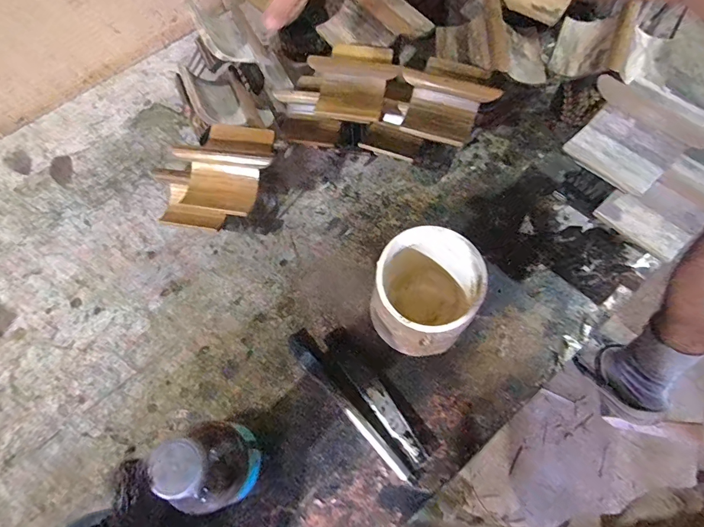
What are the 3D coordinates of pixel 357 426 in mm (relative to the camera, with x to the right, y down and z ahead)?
(6, 163, 390)

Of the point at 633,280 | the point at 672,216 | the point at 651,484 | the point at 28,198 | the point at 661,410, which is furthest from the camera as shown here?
the point at 651,484

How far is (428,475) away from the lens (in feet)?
1.221

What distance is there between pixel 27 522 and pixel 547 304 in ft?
1.895

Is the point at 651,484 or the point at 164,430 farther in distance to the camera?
the point at 651,484

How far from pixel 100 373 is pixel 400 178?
42.8 cm

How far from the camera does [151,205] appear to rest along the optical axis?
1.725 ft

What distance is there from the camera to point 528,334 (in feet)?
1.387

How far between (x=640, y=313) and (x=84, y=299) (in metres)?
1.063

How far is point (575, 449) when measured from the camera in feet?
2.780

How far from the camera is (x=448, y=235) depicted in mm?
351

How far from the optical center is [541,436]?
863 millimetres

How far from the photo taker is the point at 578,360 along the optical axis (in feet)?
2.832

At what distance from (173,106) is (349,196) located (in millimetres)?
317

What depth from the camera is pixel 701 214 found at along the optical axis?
37.9cm

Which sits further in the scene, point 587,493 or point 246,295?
point 587,493

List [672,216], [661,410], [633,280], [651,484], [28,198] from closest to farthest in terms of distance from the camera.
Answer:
[672,216] → [633,280] → [28,198] → [661,410] → [651,484]

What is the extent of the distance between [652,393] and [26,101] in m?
1.112

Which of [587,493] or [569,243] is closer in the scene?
[569,243]

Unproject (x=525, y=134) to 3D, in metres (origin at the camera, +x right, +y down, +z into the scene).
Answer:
(0.236, -0.176, 0.531)

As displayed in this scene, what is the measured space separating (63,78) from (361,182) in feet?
1.578

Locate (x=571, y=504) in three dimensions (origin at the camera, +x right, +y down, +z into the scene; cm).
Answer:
(45.2, 49.7, 80.0)

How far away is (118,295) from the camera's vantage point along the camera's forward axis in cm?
47.6
